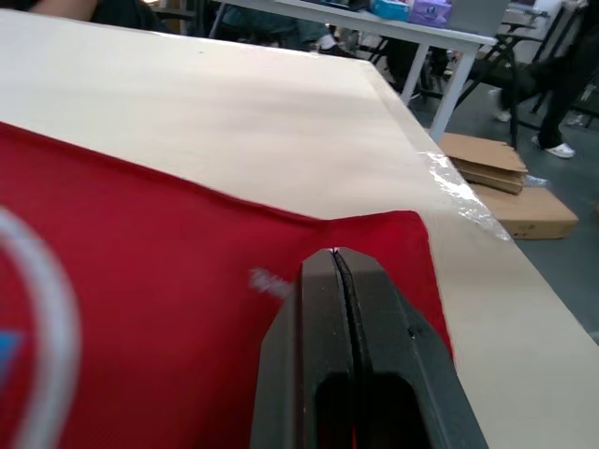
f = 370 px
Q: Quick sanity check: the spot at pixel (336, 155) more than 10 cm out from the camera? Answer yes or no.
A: Yes
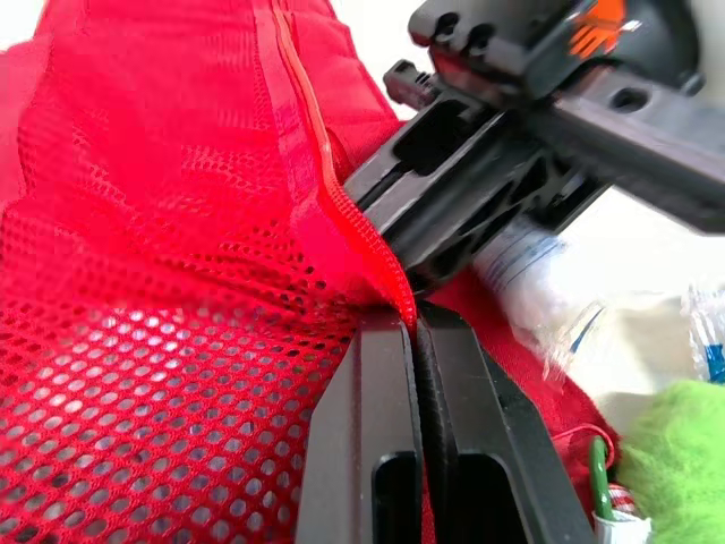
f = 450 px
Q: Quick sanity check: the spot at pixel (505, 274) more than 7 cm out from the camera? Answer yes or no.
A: Yes
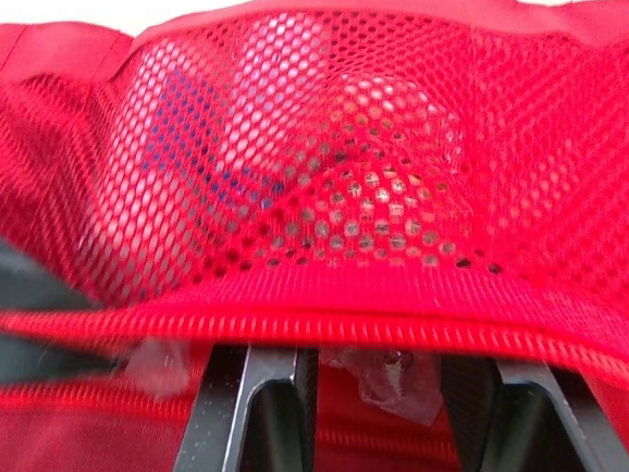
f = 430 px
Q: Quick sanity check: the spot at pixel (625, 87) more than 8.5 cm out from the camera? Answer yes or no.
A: Yes
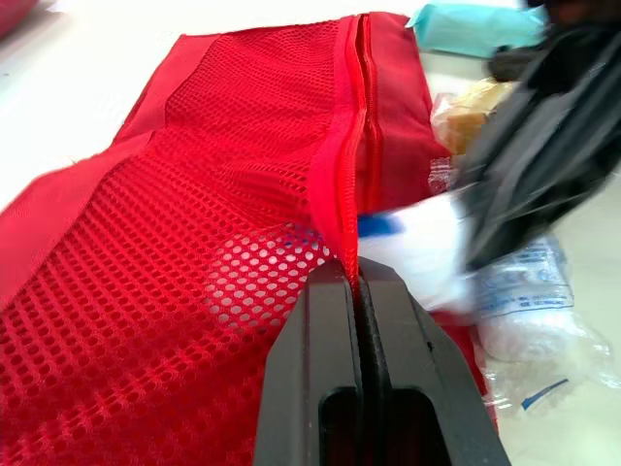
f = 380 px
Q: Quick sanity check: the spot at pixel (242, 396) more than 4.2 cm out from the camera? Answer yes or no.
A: Yes
